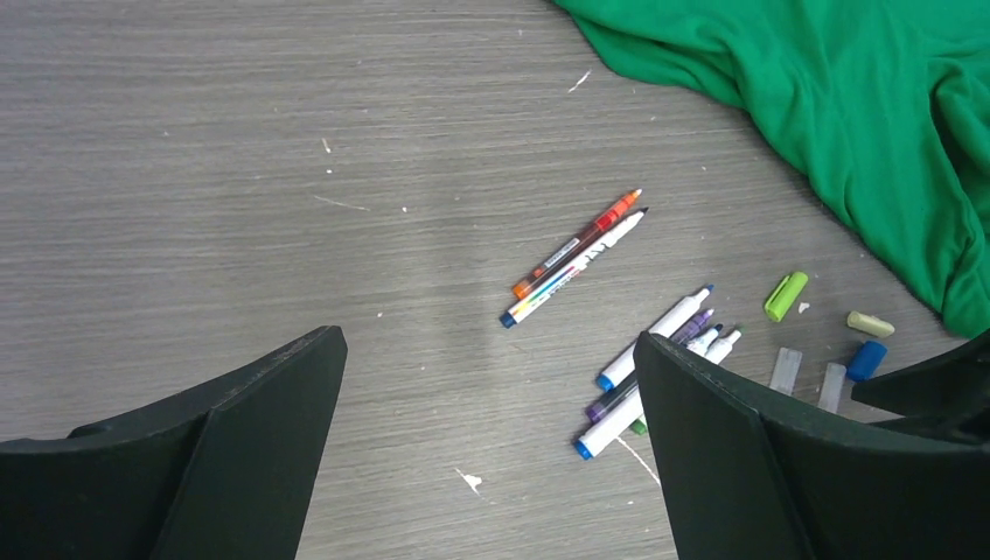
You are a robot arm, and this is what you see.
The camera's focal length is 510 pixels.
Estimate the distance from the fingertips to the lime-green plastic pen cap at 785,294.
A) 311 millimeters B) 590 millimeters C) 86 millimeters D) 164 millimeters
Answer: A
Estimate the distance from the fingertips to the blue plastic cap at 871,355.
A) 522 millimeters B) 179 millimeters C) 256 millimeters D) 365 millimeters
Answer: D
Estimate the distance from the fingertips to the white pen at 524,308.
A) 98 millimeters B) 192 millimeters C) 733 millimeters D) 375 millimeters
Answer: B
